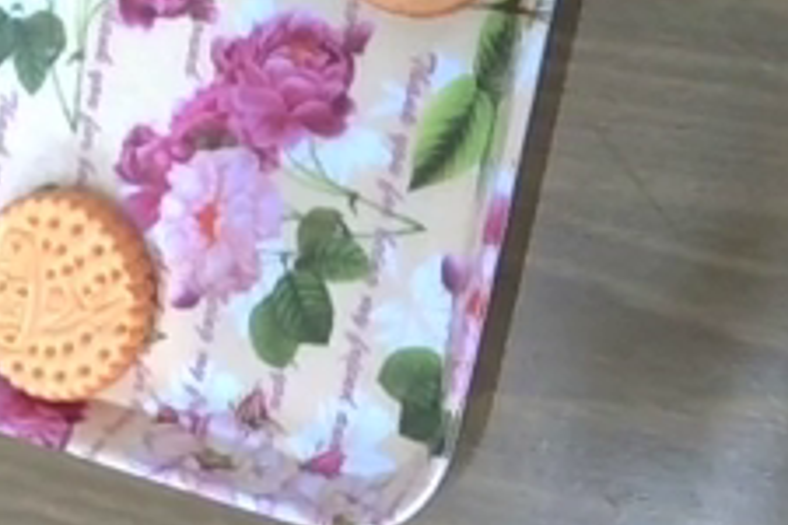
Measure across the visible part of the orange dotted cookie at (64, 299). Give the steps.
Actual size ≈ 4.8 cm
Endpoints: (64, 190), (64, 400)
Apparent size = 400 - 190 = 210 px
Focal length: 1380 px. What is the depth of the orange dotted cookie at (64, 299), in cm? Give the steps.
Depth = focal length * actual size / apparent size = 1380 * 4.8 / 210 = 31.5 cm
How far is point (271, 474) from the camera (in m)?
0.30
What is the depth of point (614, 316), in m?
0.28
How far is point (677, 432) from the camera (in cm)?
27.8
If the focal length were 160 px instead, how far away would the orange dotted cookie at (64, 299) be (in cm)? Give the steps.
Depth = focal length * actual size / apparent size = 160 * 4.8 / 210 = 3.7 cm
